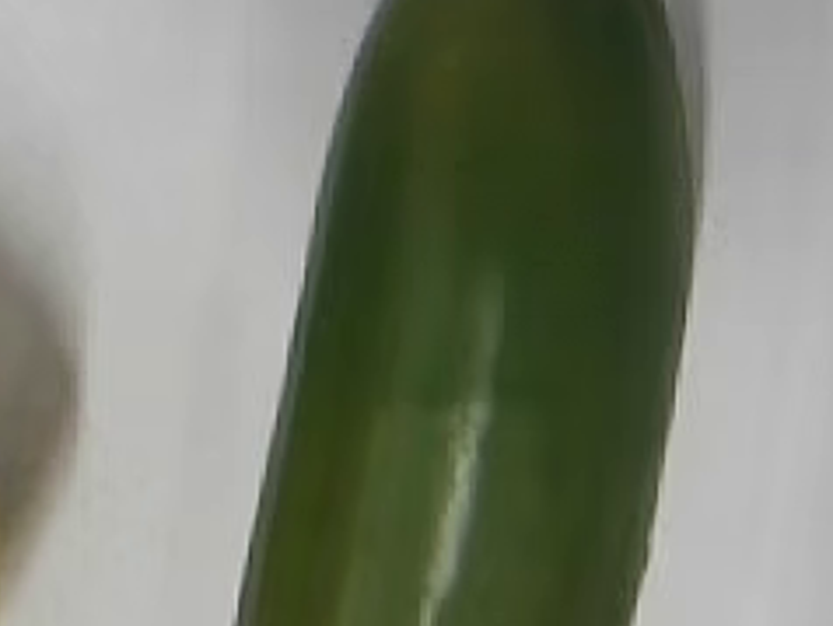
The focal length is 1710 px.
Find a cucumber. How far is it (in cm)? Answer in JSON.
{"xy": [456, 501], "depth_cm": 18.7}
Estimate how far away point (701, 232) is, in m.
0.23
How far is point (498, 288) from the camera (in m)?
0.19
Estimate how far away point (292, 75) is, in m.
0.23
